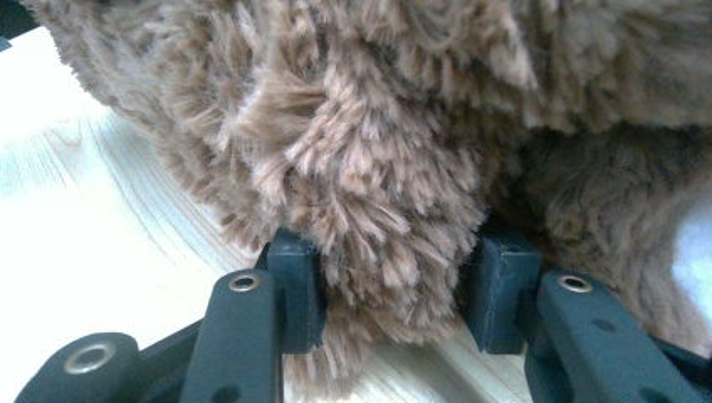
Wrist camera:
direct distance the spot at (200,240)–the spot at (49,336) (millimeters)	65
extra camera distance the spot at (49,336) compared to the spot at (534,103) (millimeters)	79
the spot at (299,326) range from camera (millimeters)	76
